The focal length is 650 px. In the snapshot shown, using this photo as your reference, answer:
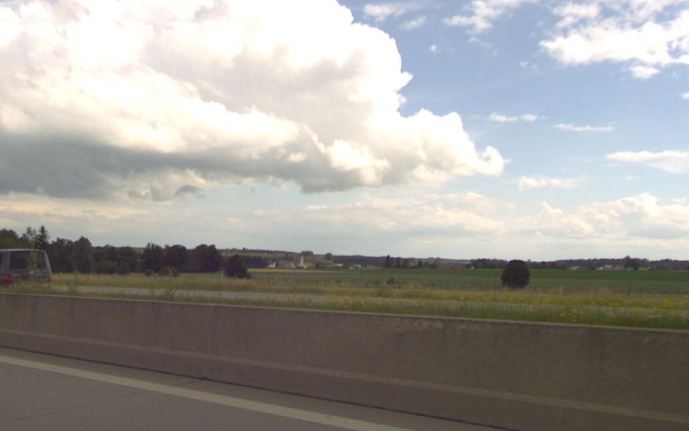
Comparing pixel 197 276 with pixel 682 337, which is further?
pixel 197 276

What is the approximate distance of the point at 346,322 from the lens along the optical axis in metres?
6.85

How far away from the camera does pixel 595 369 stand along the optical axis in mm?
5640

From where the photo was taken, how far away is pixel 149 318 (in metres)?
8.38

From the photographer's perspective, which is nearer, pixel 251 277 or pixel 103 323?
pixel 103 323

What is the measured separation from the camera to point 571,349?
5.74 m

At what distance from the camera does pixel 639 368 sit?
5.46 m

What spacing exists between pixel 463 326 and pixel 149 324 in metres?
4.28

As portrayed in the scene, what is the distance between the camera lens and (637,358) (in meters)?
5.53

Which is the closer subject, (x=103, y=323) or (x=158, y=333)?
(x=158, y=333)

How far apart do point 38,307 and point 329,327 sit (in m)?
5.56

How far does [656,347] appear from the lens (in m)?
5.45

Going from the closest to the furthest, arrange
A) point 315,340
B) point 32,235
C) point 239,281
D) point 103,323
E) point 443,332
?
point 443,332 → point 315,340 → point 103,323 → point 32,235 → point 239,281

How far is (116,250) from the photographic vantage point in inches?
723

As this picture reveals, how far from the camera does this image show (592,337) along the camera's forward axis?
224 inches

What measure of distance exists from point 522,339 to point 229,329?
11.0ft

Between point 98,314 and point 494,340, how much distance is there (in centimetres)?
567

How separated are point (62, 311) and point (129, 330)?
1650 mm

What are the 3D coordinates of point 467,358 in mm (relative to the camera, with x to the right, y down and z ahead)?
(1093, 1272, 6159)

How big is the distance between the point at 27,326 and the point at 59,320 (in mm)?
895

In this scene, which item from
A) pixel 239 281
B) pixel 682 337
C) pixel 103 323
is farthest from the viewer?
pixel 239 281

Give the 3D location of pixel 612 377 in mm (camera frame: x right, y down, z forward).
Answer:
(2073, 1256, 5540)

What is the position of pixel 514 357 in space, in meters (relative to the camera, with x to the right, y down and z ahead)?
(1.44, 1.21, 5.94)
